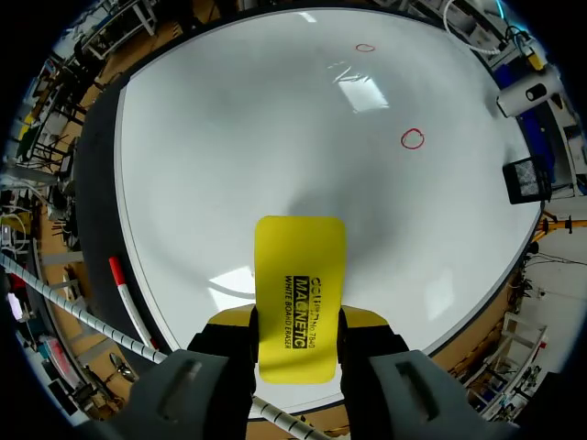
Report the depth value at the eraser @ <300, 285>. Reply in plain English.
From where the picture was taken, the eraser @ <300, 285> is about 9.2 centimeters away.
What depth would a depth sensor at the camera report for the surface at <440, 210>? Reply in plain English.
In this image, the depth of the surface at <440, 210> is roughly 17.6 centimeters.
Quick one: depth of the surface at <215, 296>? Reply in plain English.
The surface at <215, 296> appears at a camera distance of 16.7 centimeters.
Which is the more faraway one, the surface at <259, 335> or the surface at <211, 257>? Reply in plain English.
Of the surface at <259, 335> and the surface at <211, 257>, the camera is farther from the surface at <211, 257>.
